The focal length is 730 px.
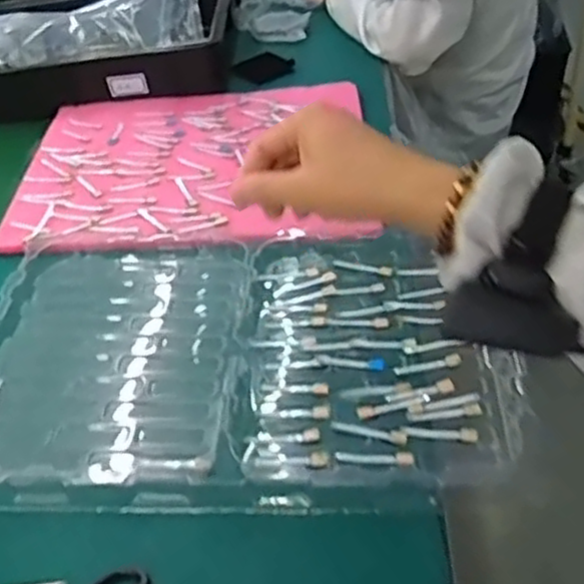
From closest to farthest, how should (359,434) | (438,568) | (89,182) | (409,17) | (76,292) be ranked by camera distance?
(438,568)
(359,434)
(76,292)
(89,182)
(409,17)

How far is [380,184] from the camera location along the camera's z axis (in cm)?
42.1

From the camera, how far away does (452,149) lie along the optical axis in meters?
1.25

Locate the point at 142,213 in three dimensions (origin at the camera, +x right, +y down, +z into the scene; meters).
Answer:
(-0.167, -0.088, 0.824)

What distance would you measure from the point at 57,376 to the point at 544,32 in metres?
1.71

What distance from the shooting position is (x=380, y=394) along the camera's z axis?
61.2 cm

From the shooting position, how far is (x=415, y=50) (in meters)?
1.10

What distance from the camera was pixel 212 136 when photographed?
0.95m

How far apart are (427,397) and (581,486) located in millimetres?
344

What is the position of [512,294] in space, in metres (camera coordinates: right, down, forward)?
(0.119, 0.001, 0.392)

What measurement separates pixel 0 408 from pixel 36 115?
1.910 ft

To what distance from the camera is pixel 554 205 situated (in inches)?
15.70

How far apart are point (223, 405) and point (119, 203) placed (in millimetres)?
348

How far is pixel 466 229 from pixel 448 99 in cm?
102.7

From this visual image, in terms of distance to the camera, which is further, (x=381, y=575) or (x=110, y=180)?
(x=110, y=180)

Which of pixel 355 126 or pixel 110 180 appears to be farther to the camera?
pixel 110 180

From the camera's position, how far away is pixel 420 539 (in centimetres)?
51.9

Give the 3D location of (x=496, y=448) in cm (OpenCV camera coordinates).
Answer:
(16.0, 12.2, 56.9)

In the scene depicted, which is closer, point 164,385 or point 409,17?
point 164,385

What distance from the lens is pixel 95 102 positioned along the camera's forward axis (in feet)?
3.41

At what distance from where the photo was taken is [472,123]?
137.1cm

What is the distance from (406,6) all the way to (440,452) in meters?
0.76

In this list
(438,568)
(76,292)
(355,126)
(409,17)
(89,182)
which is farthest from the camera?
(409,17)
